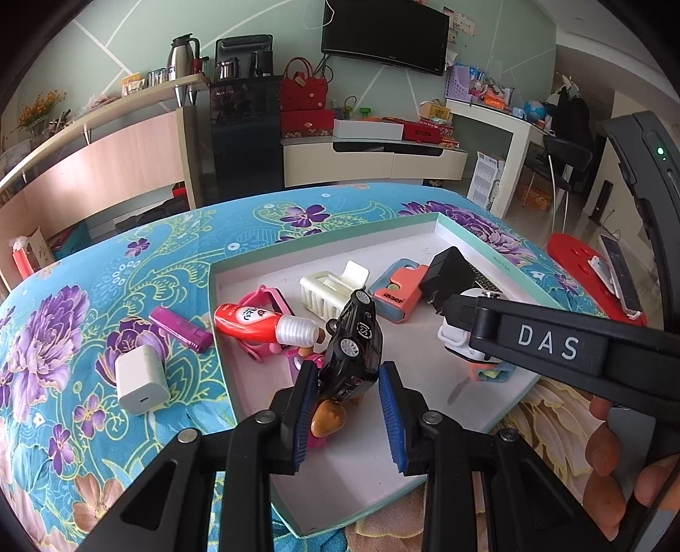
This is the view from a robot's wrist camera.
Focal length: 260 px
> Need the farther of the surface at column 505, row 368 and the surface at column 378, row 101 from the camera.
surface at column 378, row 101
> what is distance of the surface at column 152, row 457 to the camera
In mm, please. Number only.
118
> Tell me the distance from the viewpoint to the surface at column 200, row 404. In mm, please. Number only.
157
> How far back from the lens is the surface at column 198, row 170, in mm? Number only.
987
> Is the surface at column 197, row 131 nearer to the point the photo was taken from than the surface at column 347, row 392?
No
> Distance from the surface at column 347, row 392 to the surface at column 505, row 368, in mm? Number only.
126
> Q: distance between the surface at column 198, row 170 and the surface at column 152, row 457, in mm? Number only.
1264
